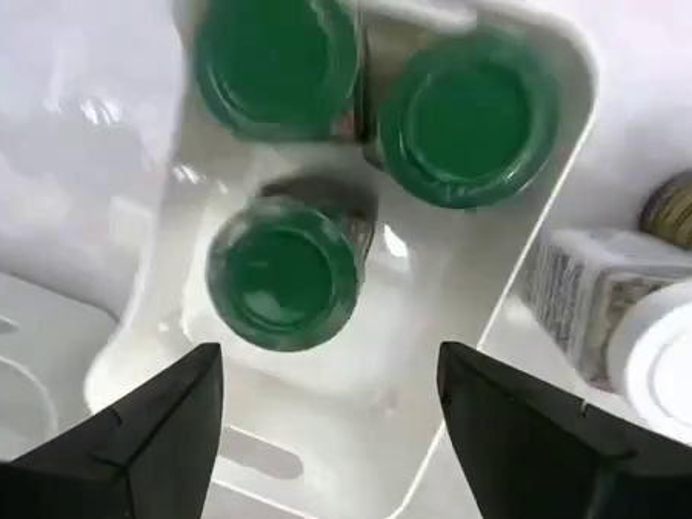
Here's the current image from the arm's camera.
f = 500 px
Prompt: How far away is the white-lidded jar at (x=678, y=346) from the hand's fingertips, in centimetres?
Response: 9.7

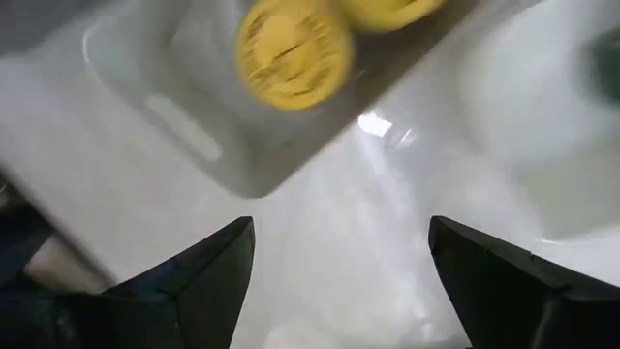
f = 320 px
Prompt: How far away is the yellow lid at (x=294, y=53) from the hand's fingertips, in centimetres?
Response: 7.7

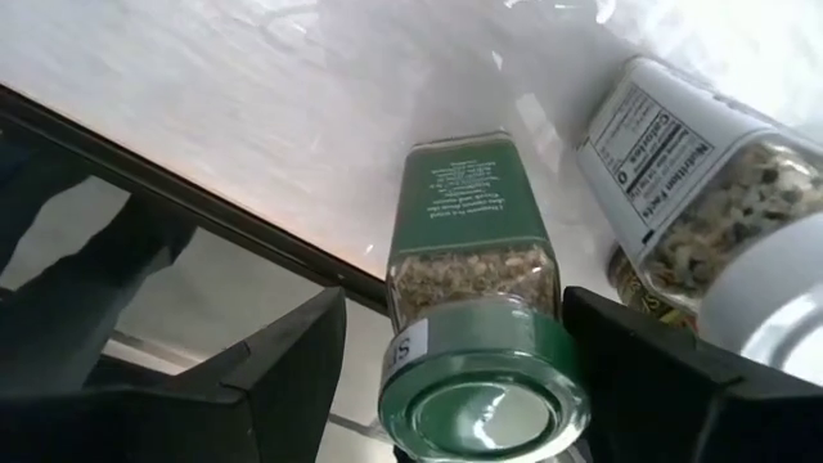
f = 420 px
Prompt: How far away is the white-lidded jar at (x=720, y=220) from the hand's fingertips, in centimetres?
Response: 6.0

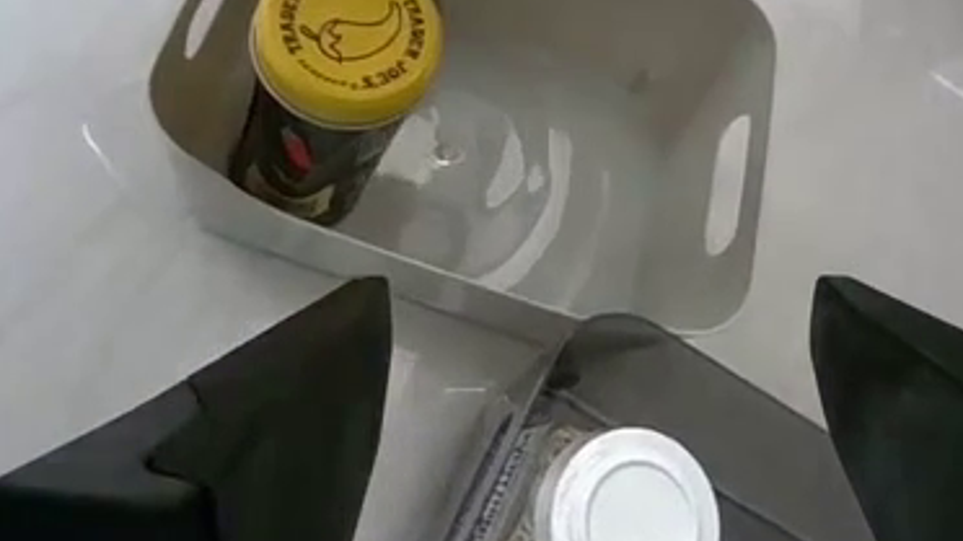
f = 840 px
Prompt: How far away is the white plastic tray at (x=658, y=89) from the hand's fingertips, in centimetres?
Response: 26.7

